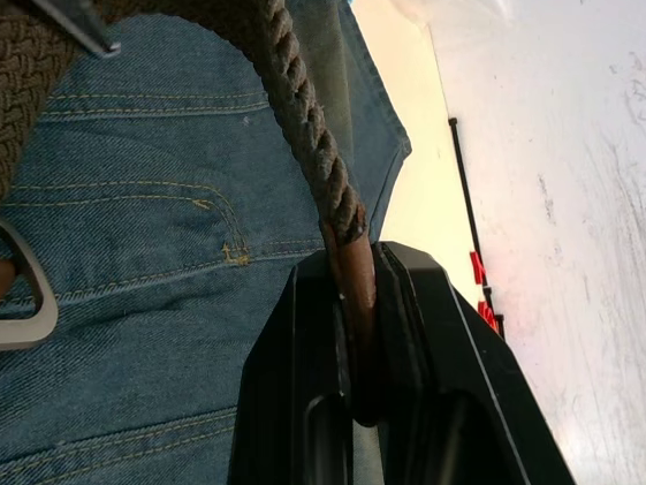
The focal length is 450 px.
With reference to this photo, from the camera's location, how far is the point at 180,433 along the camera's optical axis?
7.74 inches

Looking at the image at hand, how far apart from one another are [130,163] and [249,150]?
8.4cm

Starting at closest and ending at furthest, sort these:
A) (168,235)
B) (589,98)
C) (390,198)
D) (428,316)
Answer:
(428,316), (168,235), (390,198), (589,98)

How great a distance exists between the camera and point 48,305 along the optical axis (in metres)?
0.140

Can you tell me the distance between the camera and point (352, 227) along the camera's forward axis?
0.227ft

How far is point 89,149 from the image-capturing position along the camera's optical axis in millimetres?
189

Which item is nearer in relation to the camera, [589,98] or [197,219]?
[197,219]

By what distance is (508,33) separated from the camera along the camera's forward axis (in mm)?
594

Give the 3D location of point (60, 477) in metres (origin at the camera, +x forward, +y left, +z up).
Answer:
(0.154, 0.092, -0.082)

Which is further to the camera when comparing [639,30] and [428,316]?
[639,30]

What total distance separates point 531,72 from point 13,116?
61.5 centimetres

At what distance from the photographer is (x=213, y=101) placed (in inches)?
10.08

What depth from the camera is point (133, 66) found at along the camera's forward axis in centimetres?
21.7

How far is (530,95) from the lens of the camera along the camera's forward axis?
1.934 ft

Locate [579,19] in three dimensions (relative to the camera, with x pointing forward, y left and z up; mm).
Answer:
(551, -316, 274)

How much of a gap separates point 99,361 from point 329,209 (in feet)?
0.474

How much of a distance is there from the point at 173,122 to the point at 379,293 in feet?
0.638
